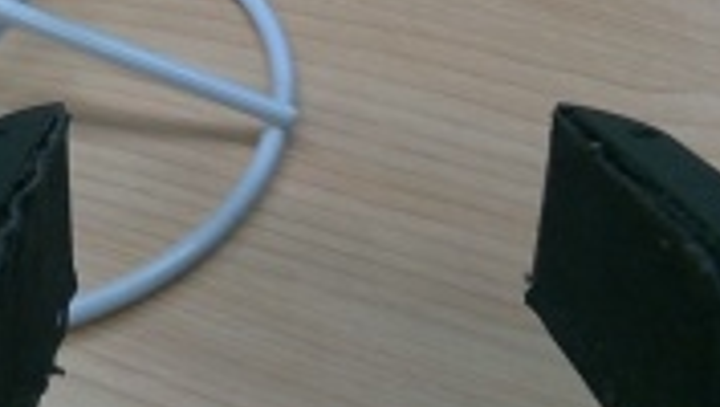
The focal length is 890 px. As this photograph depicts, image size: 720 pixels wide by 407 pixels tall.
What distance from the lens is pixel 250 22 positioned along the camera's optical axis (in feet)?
0.737

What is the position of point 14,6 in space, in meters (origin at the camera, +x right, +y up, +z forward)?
(-0.077, 0.044, 0.186)

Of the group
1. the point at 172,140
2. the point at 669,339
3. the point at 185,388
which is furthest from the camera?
the point at 172,140

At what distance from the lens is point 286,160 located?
0.201m

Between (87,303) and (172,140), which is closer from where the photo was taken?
(87,303)

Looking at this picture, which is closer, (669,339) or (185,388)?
(669,339)

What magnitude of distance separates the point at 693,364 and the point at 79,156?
0.150m

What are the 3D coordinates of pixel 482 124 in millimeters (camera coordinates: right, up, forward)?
(27, 19, 211)

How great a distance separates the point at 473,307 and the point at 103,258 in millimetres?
77

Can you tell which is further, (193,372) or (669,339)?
(193,372)

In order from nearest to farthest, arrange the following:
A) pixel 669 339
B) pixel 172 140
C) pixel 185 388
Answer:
pixel 669 339
pixel 185 388
pixel 172 140

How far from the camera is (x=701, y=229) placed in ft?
0.266

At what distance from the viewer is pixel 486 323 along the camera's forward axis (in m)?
0.182

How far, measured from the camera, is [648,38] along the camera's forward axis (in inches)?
8.99

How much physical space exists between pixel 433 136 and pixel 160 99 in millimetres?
65

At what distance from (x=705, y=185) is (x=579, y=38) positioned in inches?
5.79

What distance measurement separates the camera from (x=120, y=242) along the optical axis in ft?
0.611

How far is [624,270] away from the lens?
91mm

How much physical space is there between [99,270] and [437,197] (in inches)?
2.93

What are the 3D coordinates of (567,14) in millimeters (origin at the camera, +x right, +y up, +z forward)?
(52, 49, 232)

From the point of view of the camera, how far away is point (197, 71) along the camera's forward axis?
7.84 inches

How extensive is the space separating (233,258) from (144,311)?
22 mm

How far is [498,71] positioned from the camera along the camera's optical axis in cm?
22.0
